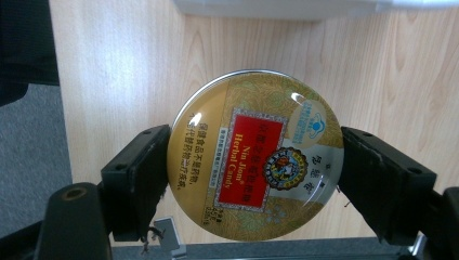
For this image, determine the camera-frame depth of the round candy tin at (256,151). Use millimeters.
Around 83 mm.
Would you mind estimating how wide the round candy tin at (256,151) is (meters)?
Around 0.065 m.
